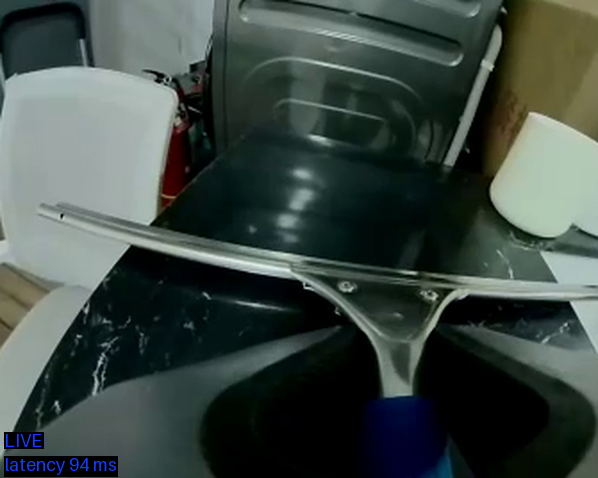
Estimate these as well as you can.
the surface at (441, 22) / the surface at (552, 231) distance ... 16.3 in
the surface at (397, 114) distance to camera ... 18.8 in
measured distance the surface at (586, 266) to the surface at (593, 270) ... 0.4 in
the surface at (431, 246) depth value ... 6.9 in
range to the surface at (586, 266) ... 6.2 in
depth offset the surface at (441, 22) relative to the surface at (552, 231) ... 6.4 in
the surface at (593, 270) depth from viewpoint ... 6.1 in
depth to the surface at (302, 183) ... 8.7 in
